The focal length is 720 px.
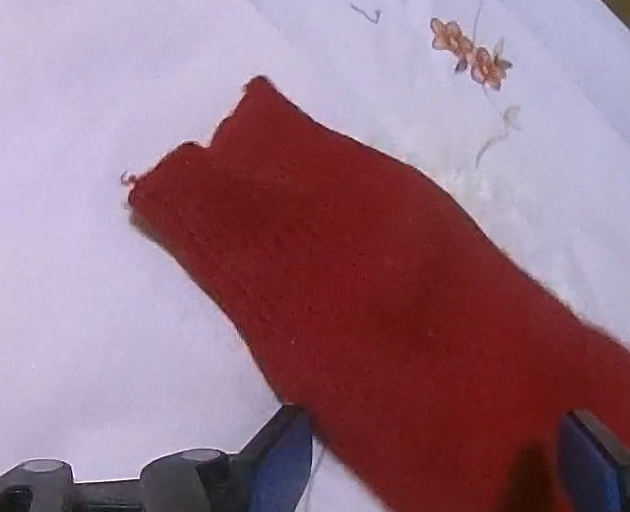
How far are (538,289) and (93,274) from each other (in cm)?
11.8

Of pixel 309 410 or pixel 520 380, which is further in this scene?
pixel 520 380

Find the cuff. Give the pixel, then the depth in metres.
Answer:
[206, 165], 0.165 metres

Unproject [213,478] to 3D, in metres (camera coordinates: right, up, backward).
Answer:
(-0.016, -0.033, -0.106)

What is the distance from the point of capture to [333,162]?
7.20 inches

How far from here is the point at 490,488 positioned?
15.0 cm

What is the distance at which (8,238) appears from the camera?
139mm

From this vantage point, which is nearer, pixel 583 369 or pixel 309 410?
pixel 309 410

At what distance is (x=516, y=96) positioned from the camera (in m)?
0.264

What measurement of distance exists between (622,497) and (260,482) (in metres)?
0.058

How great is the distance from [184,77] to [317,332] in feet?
0.256

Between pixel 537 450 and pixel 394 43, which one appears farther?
pixel 394 43

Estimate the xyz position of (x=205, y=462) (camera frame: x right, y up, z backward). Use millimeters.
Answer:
(-17, -31, -106)

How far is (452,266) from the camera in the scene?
182 mm

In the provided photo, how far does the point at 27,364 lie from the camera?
12.8 cm

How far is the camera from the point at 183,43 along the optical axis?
19.3 centimetres

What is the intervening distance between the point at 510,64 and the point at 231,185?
0.520 feet

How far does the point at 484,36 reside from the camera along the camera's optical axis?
0.278m
